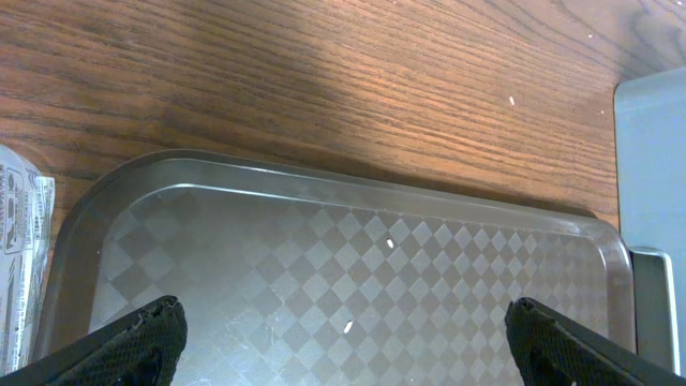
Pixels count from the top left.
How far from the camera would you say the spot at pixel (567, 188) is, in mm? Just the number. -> 304
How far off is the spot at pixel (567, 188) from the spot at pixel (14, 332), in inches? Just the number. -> 14.4
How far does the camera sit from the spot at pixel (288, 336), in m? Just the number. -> 0.186
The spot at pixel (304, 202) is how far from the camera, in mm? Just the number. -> 197
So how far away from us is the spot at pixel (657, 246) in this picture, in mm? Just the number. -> 306
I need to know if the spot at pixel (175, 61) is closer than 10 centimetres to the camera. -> no
